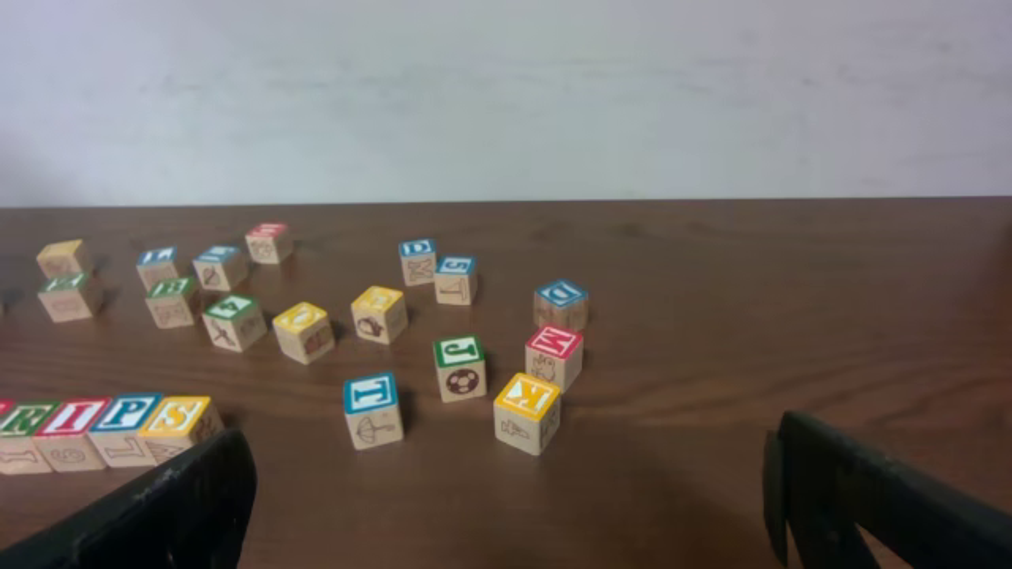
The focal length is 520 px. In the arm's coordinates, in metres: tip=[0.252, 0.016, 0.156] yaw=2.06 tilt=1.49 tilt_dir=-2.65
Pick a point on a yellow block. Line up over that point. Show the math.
Yellow block: at (528, 395)
Going straight down, the gripper lands: below the picture
Error right in the picture ≈ 0.010 m
Error up in the picture ≈ 0.162 m
Picture right, in the arm's axes = (cos(yaw), sin(yaw)) = (cos(2.06), sin(2.06)) = (-0.470, 0.883)
Picture up, in the arm's axes = (-sin(yaw), cos(yaw)) = (-0.883, -0.470)
Move = error right × picture right + error up × picture up = 0.010 × (-0.470, 0.883) + 0.162 × (-0.883, -0.470) = (-0.148, -0.067) m
Goal = tip + move = (0.252, 0.016) + (-0.148, -0.067) = (0.104, -0.051) m
Length of the move = √((-0.148)² + (-0.067)²) = 0.162 m
Lined up before the move (within 0.02 m)? 0.162 ≥ 0.02, so no
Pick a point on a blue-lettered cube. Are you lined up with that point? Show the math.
Blue-lettered cube: at (370, 405)
Going straight down, the gripper lands: below the picture
Error right in the picture ≈ -0.081 m
Error up in the picture ≈ 0.158 m
Picture right, in the arm's axes = (cos(yaw), sin(yaw)) = (cos(2.06), sin(2.06)) = (-0.470, 0.883)
Picture up, in the arm's axes = (-sin(yaw), cos(yaw)) = (-0.883, -0.470)
Move = error right × picture right + error up × picture up = -0.081 × (-0.470, 0.883) + 0.158 × (-0.883, -0.470) = (-0.101, -0.146) m
Goal = tip + move = (0.252, 0.016) + (-0.101, -0.146) = (0.151, -0.130) m
Length of the move = √((-0.101)² + (-0.146)²) = 0.178 m
Lined up (within 0.02 m)? 0.178 ≥ 0.02, so no
